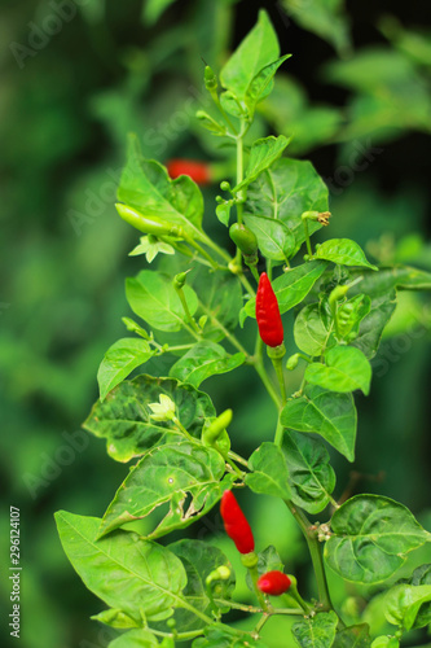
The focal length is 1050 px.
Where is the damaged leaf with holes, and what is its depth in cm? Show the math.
Location: (170, 486)
Edges: (100, 526), (224, 463)
Size in pixels = sqrt((224 - 100)^2 + (526 - 463)^2) = 139 px
Actual size: about 4.4 cm
Distance = focal length * actual size / size in pixels = 1050 * 4.4 / 139 = 33.2 cm
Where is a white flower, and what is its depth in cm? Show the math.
Location: (152, 248)
Edges: (128, 254), (172, 248)
Size in pixels = sqrt((172 - 128)^2 + (254 - 248)^2) = 44 px
Actual size: about 1.5 cm
Distance = focal length * actual size / size in pixels = 1050 * 1.5 / 44 = 35.8 cm
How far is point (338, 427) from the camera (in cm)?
32.2
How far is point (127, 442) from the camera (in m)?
0.35
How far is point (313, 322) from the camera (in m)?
0.34
